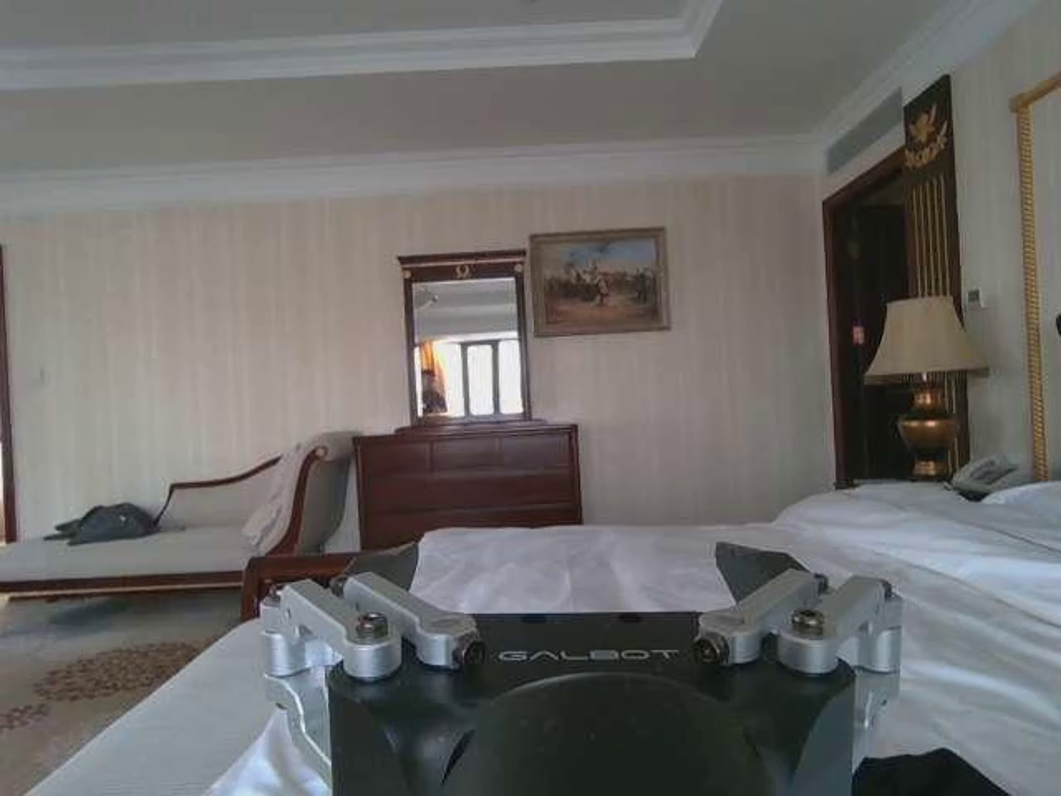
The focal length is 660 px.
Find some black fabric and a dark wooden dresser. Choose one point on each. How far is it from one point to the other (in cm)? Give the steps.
Black fabric: pixel (123, 521), depth ≈ 347.3 cm
Dark wooden dresser: pixel (506, 473), depth ≈ 336.0 cm
Offset in the image plane ≈ 207.2 cm
Depth offset = 347.3 - 336.0 = 11.3 cm
Distance = sqrt(offset in the image plane^2 + depth offset^2) = sqrt(207.2^2 + 11.3^2) = 207.5 cm
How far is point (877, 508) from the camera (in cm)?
155.2
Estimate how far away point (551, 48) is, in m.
2.83
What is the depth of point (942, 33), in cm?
268.4
